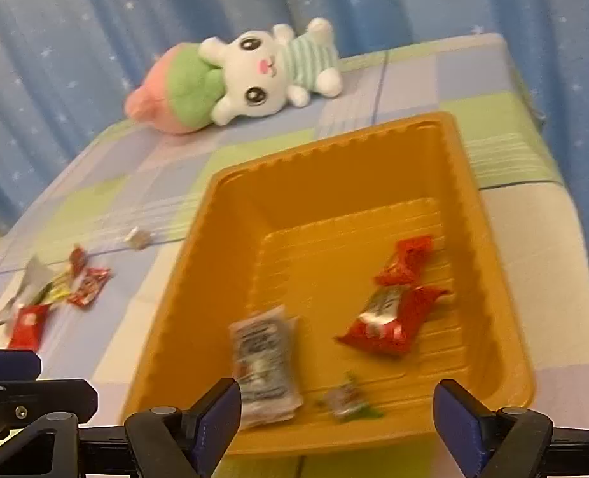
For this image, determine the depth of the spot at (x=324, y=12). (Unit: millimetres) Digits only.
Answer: 755
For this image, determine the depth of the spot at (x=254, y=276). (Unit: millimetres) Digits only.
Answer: 398
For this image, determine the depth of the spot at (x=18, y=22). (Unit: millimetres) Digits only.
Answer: 885
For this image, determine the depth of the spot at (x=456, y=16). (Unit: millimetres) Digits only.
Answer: 673
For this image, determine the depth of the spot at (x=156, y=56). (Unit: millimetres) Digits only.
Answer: 895
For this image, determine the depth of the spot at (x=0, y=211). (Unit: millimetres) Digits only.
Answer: 1374
